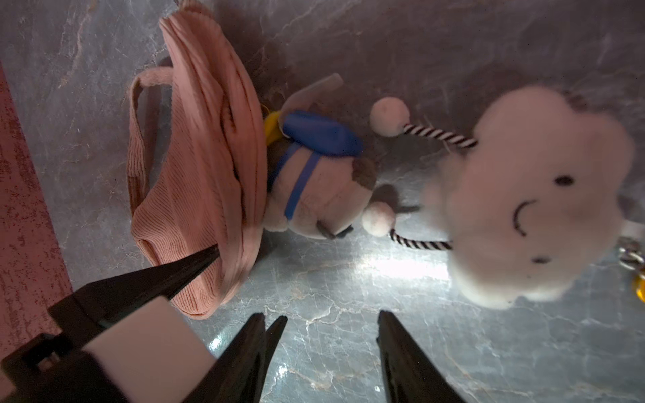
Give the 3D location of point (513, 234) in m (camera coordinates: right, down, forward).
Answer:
(0.084, 0.015, 0.097)

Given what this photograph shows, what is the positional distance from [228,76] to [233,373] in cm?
14.4

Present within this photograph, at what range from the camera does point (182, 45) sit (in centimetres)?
14.0

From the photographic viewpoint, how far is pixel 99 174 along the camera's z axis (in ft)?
1.094

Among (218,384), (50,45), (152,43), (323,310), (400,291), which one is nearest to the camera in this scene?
(218,384)

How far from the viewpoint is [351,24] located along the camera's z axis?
144 mm

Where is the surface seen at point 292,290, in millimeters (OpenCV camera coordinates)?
(-24, 82, 213)

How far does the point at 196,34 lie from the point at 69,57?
312 millimetres

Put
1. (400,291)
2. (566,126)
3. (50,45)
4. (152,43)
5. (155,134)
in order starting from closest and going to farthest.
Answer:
(566,126)
(400,291)
(152,43)
(155,134)
(50,45)

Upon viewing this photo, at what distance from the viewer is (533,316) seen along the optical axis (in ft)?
0.437

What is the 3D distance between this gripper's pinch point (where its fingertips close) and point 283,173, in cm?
7.6

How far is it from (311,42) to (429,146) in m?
0.104

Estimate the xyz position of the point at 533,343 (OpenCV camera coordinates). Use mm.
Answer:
(130, 82, 136)

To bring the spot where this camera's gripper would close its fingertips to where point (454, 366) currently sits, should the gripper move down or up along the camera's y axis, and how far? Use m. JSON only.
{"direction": "down", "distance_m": 0.061}

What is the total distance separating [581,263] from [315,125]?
132 millimetres

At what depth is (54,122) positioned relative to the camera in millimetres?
366

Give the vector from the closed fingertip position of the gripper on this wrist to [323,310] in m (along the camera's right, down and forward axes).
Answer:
(0.004, 0.043, 0.106)

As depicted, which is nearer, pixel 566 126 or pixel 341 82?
pixel 566 126

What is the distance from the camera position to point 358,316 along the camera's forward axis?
18.6cm

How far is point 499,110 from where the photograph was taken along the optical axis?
0.103 meters

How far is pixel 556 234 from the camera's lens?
9.1 centimetres

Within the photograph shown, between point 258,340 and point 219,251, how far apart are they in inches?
3.82

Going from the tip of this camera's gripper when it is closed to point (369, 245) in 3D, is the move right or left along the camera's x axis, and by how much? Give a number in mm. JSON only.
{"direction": "right", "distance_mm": 38}

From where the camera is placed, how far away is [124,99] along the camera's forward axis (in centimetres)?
26.8

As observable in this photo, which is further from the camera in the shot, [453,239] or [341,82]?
[341,82]

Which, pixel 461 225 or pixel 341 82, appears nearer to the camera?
pixel 461 225
